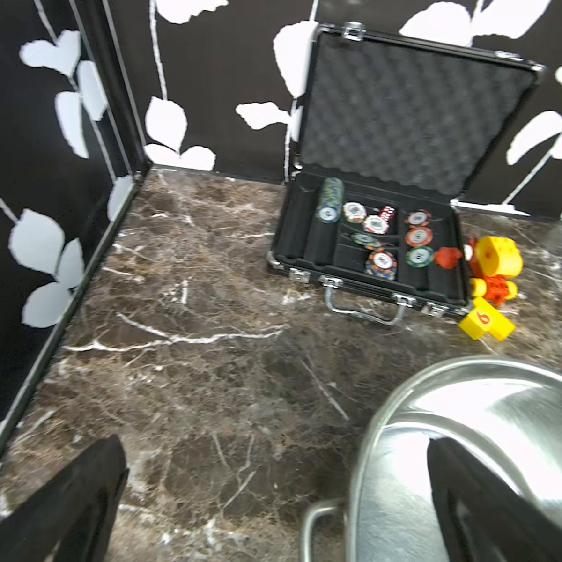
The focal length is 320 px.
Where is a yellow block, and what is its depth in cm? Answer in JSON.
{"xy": [485, 321], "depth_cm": 43.2}
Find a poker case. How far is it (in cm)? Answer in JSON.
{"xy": [410, 106], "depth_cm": 46.5}
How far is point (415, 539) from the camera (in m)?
0.317
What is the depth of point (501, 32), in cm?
42.2
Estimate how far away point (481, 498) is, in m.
0.076
